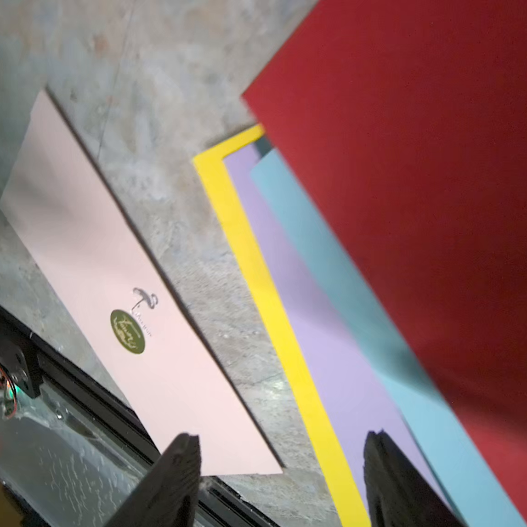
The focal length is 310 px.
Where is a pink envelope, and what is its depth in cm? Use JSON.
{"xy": [58, 203], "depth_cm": 17.0}
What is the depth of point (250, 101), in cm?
9.9
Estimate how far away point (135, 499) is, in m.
0.068
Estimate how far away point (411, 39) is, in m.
0.077
